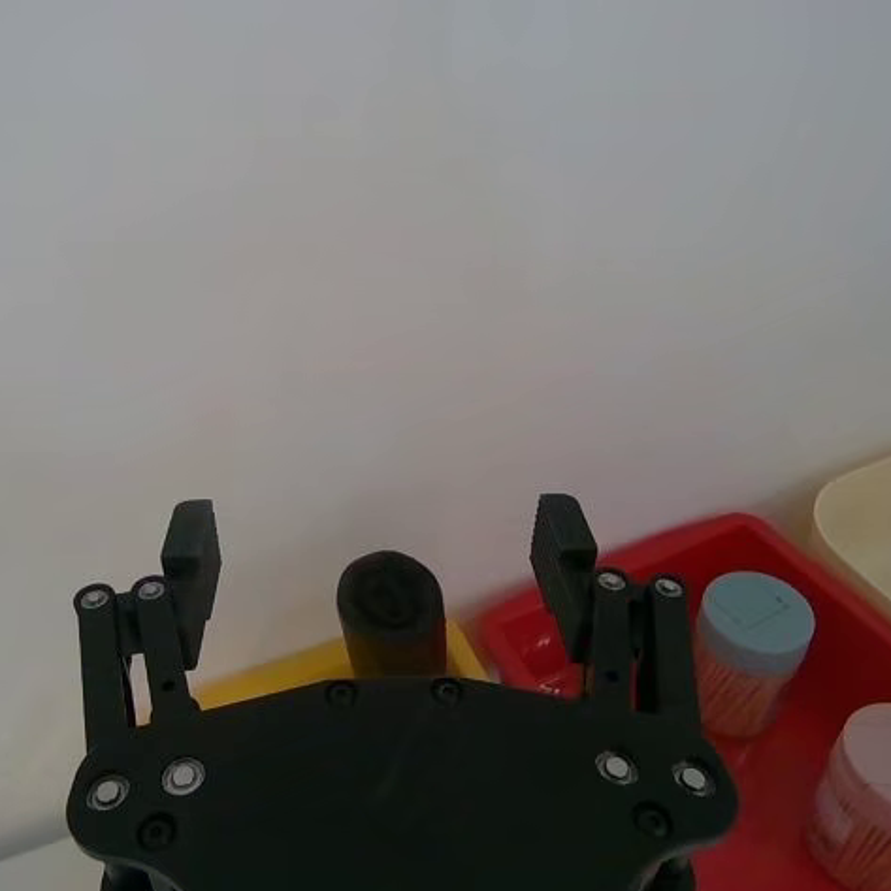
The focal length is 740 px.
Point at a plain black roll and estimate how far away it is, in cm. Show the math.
Pixel: (390, 601)
Edges: (340, 618), (443, 612)
Size in the image = √((443 - 340)² + (618 - 612)²) = 103 px
Physical size ≈ 4.1 cm
Distance = focal length × physical size / size in the image = 740 × 4.1 / 103 = 29.5 cm
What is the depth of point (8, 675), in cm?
33.7
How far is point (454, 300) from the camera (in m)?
0.30
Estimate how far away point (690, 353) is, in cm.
36.1
